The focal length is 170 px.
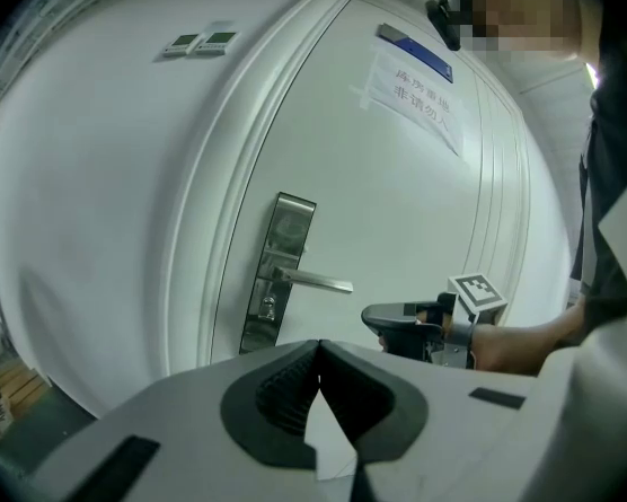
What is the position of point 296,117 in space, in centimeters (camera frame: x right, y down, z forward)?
(-3.7, -27.9, 30.5)

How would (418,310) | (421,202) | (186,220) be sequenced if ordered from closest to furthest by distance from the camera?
1. (418,310)
2. (186,220)
3. (421,202)

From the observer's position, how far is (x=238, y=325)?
323 mm

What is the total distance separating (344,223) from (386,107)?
32.2cm

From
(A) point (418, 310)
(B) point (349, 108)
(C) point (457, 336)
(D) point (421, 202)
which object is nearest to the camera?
(C) point (457, 336)

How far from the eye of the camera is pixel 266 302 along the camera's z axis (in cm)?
32.0

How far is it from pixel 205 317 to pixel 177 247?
0.501ft

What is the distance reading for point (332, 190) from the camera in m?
0.333

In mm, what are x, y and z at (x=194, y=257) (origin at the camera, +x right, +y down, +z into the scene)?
(-223, 11, 281)

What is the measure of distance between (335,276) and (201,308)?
0.942 feet

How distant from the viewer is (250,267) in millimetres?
319

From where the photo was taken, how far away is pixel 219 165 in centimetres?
27.4

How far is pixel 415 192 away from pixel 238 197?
0.396 metres

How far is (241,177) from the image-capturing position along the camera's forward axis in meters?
0.296

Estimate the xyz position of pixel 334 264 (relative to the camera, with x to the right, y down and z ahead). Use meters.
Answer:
(0.043, 0.028, 0.349)

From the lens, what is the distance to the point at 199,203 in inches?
10.69

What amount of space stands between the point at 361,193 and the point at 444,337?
297mm

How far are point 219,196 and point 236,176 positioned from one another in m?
0.050

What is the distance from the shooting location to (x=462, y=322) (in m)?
0.145

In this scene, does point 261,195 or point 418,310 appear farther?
point 261,195

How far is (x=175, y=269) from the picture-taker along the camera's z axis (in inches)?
10.59

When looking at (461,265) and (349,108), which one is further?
(461,265)

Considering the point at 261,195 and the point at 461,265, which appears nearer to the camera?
the point at 261,195
